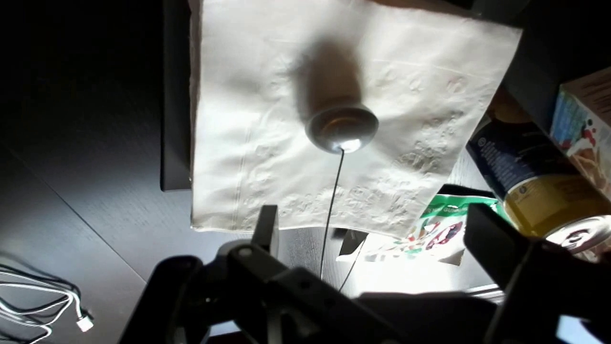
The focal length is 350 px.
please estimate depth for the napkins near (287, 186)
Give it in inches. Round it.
Roughly 9 in.

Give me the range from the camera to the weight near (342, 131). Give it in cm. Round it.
19 cm.

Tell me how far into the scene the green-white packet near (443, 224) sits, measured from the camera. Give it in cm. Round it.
Around 45 cm.

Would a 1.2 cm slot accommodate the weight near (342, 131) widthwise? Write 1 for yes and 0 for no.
0

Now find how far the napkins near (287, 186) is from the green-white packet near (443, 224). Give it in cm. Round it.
Looks like 29 cm.

